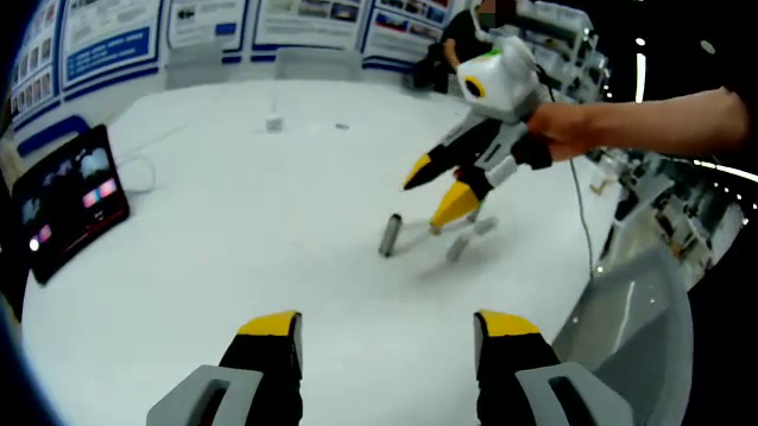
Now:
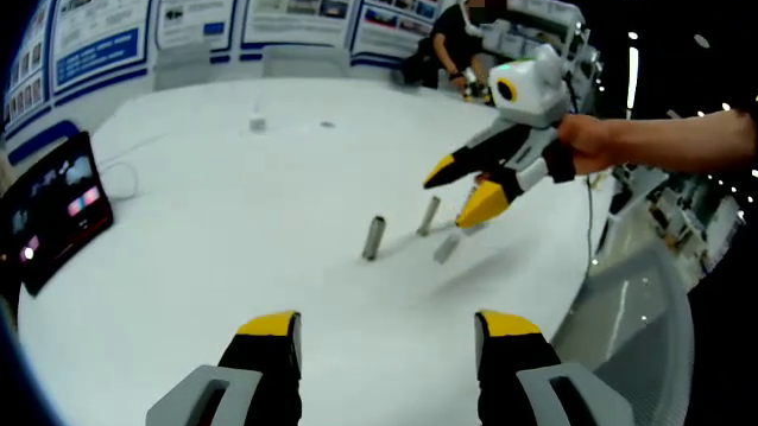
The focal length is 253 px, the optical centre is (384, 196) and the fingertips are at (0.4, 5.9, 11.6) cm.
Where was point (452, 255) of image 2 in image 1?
[463, 253]
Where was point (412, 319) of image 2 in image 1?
[415, 317]
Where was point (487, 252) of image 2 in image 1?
[496, 251]
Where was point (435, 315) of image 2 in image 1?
[440, 313]
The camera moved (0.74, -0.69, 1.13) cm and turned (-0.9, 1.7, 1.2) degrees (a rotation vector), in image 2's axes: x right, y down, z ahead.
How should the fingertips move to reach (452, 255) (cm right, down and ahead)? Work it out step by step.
In image 1: (463, 253)
Lens distortion: small
Corrected for the turn = (463, 253) rotated by (0.9, -1.7, -1.2) degrees = (456, 247)
Disparity in y = 247 - 255 = -8 px, too small to triangulate
Estimated depth ≈ 31.2 cm
Right of the camera ≈ 8.8 cm
Down from the camera ≈ 7.5 cm
From the fingertips = (right, down, depth) - fingertips = (8.8, 7.5, 31.2) - (0.4, 5.9, 11.6) = (8.4, 1.6, 19.6) cm
Between the fingers? no
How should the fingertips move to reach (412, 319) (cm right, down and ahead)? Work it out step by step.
In image 1: (415, 317)
Lens distortion: too large to triangulate
Estimated depth ≈ 22.5 cm
Right of the camera ≈ 2.8 cm
Down from the camera ≈ 12.0 cm
From the fingertips = (right, down, depth) - fingertips = (2.8, 12.0, 22.5) - (0.4, 5.9, 11.6) = (2.4, 6.1, 10.9) cm
Between the fingers? no
